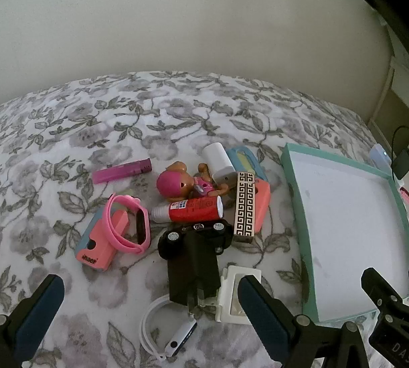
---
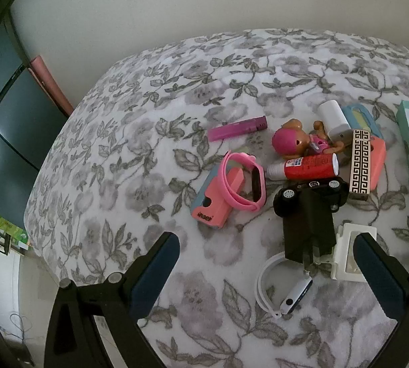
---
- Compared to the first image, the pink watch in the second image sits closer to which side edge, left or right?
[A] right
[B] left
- A
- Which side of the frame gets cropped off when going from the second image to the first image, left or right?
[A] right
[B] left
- B
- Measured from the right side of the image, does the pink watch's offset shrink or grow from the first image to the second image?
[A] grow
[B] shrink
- B
